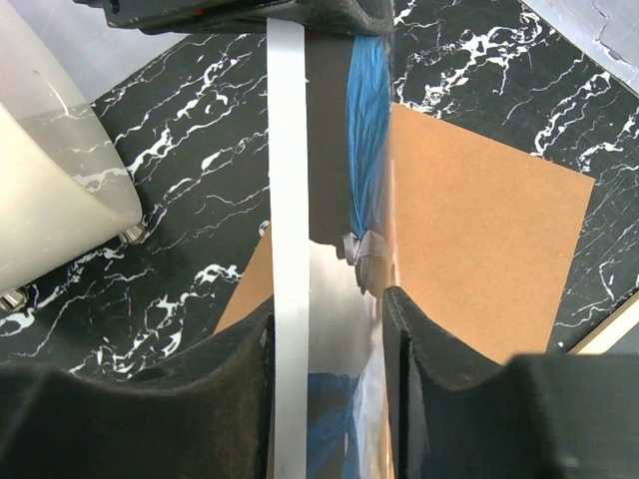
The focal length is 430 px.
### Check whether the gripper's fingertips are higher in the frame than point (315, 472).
Yes

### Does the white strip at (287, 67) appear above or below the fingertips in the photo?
Above

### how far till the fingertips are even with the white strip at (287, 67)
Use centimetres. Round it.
3 cm

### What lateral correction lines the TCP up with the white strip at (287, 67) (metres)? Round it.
Left by 0.01 m

